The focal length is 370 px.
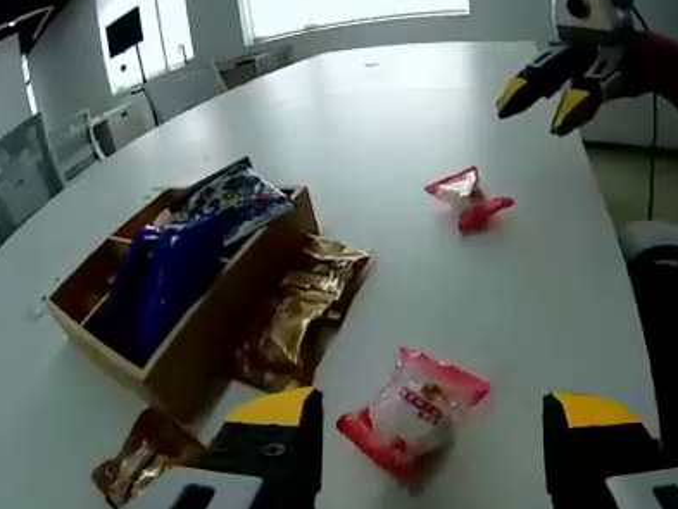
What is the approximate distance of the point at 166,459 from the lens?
16.6cm

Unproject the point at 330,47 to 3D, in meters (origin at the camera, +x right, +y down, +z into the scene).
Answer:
(-0.129, -1.430, 2.253)

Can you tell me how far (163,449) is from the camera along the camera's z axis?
172 mm

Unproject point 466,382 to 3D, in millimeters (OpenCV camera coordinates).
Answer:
(60, 64, 162)

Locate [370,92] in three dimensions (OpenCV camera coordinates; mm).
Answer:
(57, -357, 745)

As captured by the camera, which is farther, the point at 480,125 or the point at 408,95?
the point at 408,95

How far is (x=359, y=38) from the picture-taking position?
2.13 m

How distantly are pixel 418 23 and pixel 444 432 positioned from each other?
7.759ft

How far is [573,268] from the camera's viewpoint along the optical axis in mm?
215

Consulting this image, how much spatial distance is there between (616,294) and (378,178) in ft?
0.88

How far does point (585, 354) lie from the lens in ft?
0.53

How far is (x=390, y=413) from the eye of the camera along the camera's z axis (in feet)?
0.49

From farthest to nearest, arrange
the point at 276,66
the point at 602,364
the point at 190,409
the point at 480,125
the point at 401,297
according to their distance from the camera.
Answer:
the point at 276,66 → the point at 480,125 → the point at 401,297 → the point at 190,409 → the point at 602,364

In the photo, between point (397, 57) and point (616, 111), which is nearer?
point (397, 57)

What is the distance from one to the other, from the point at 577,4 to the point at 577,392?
0.32 metres

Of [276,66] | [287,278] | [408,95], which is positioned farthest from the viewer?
[276,66]

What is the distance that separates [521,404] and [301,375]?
12.2cm

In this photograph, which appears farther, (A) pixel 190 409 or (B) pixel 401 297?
(B) pixel 401 297

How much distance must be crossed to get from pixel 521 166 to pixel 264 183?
26.6cm

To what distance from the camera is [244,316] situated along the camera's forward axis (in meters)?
0.24

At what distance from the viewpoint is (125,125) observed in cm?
270.1

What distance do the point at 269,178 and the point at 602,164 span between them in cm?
200.5

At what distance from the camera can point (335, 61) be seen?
4.457 ft
